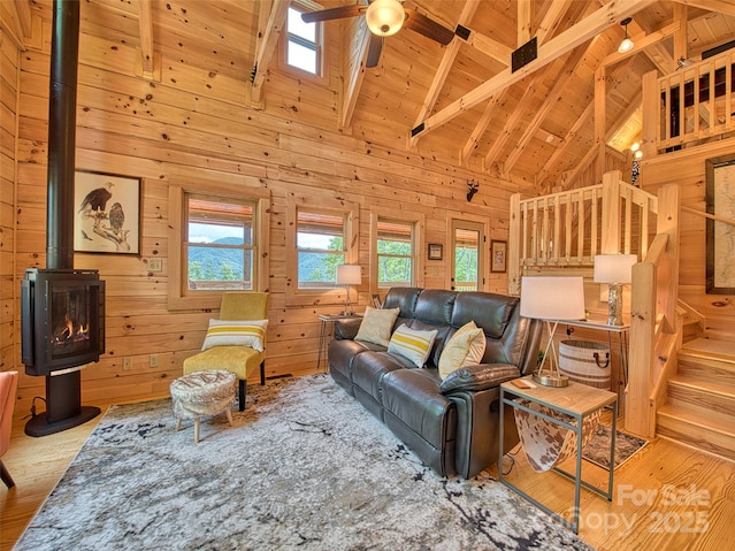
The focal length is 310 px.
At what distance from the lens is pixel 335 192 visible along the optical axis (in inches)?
163

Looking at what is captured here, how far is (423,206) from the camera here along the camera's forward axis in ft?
16.2

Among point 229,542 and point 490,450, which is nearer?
point 229,542

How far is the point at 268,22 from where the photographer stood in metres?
3.00

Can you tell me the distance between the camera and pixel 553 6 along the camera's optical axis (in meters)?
2.96

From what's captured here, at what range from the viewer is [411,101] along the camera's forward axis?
14.8 feet

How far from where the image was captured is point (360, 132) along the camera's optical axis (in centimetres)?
436

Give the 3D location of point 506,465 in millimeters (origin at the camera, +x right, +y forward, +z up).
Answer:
(908, 2000, -1238)

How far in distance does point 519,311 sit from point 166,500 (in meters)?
2.45

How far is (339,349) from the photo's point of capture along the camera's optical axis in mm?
3114

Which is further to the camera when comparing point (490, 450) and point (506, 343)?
point (506, 343)

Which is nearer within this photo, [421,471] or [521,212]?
[421,471]

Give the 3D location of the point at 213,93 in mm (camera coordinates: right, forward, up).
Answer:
(-1714, 3420, 2021)

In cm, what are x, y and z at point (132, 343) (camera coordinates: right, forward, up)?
(-233, 305, -67)

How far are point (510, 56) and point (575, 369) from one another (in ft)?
10.8

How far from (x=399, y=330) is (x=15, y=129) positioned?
3.72m

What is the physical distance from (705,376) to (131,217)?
531 cm

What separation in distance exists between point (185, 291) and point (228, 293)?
0.47 meters

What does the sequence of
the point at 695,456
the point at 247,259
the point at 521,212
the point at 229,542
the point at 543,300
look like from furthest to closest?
the point at 521,212 → the point at 247,259 → the point at 695,456 → the point at 543,300 → the point at 229,542

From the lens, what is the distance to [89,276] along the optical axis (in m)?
2.50

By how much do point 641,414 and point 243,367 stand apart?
3197 millimetres

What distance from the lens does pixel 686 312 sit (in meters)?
3.20

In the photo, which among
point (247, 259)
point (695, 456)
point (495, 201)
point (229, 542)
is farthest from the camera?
point (495, 201)
